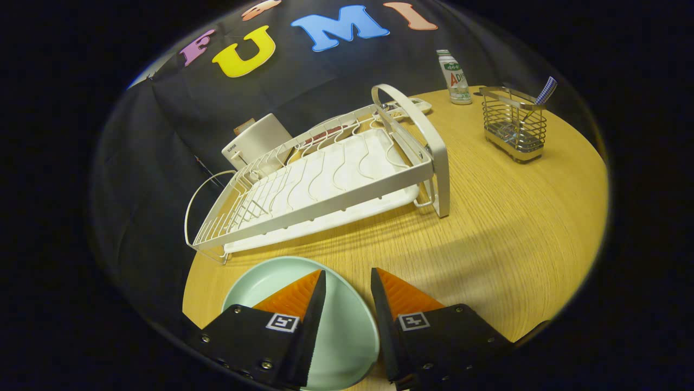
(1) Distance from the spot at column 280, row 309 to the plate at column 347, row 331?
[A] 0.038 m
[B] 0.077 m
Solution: B
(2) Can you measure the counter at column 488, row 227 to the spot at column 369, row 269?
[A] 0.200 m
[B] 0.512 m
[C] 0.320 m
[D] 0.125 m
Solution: D
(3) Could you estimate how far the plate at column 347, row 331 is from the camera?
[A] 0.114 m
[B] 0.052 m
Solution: A
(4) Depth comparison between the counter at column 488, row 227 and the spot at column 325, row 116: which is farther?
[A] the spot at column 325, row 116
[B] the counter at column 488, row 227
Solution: A
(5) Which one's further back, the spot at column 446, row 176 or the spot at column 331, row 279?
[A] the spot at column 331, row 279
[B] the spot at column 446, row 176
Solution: A
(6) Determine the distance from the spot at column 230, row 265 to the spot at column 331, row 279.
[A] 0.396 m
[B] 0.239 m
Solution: B
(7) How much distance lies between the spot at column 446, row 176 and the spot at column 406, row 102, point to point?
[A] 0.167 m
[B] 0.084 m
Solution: B
